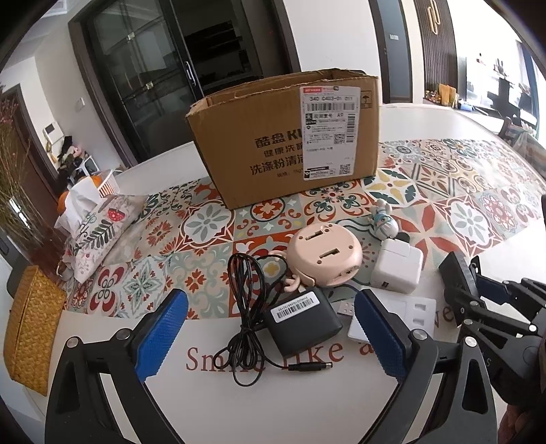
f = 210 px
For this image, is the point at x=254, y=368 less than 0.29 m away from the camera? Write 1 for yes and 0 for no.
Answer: 1
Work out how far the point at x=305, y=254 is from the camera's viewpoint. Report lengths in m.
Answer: Close to 0.179 m.
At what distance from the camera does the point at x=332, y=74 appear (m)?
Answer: 0.279 m or so.
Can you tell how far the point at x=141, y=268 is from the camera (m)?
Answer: It's roughly 0.267 m from the lens.
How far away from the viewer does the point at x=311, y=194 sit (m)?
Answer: Around 0.289 m.
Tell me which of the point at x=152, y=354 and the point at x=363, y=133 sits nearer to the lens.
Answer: The point at x=152, y=354, by the look of it.
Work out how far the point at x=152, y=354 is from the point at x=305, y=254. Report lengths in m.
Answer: Straight line: 0.141 m.
